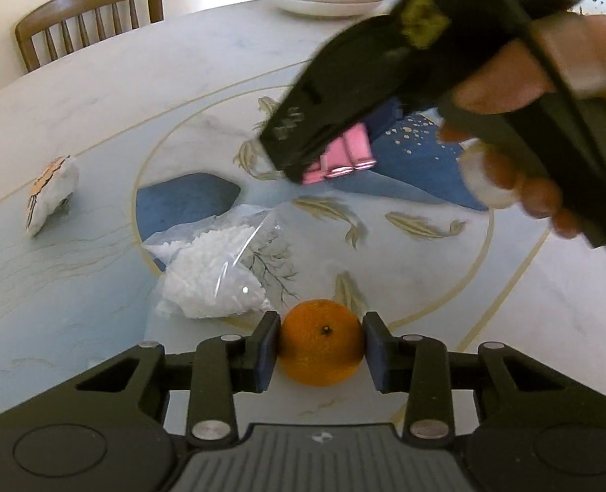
Can you tell how far pixel (245, 101) is from the camera (millimetres)? Return JSON.
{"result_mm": 310}
Camera distance of the tangerine at (321, 343) (millimetres)? Return JSON.
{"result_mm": 133}
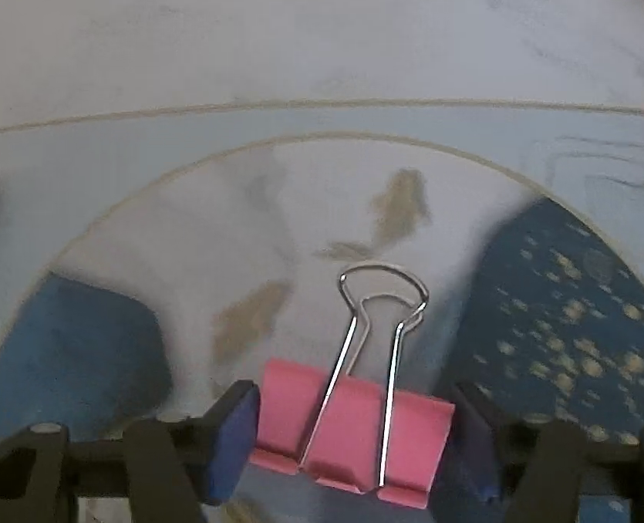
Can you tell how far pixel (85, 252) is from the camera (millimetres)? Return JSON.
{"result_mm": 207}
Camera distance of the pink binder clip at (352, 440) (millimetres)? Return JSON.
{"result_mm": 133}
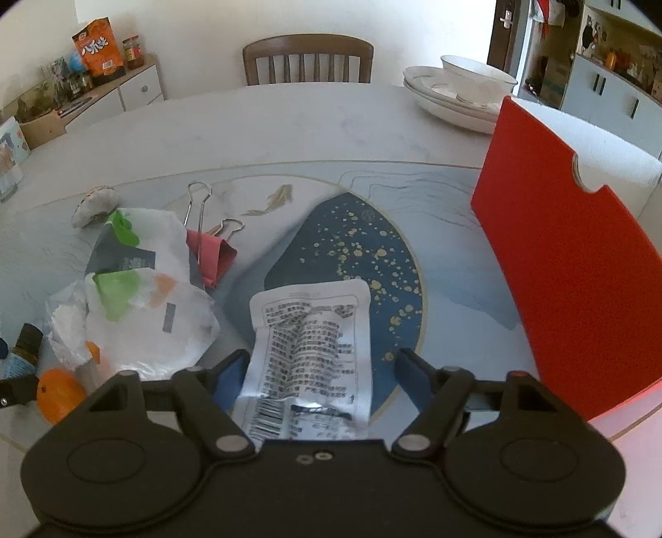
Can you tell how far the foil sachet at (313, 356) is from the camera (millimetres)? Return JSON.
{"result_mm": 159}
Camera distance of pixel (351, 138) (millimetres)? Return JSON.
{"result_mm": 325}
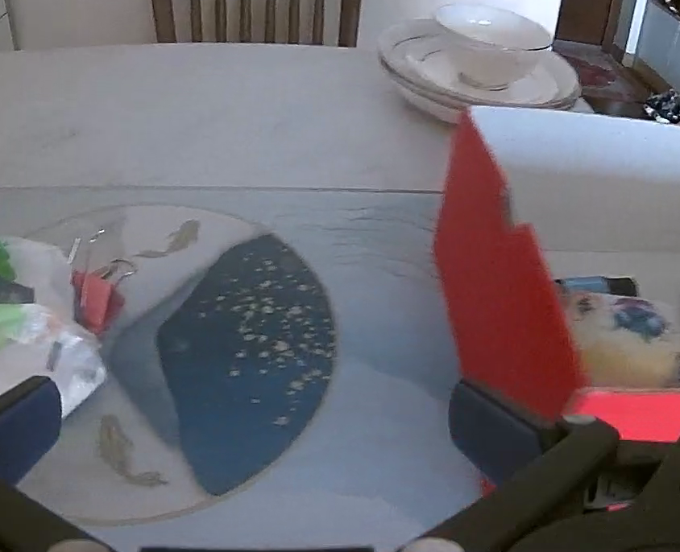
Can you tell how far the bowl at (489, 56) is from the camera (millimetres)? Return JSON.
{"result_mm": 498}
Camera distance of the printed wrapper at (626, 338) (millimetres)? Return JSON.
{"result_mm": 294}
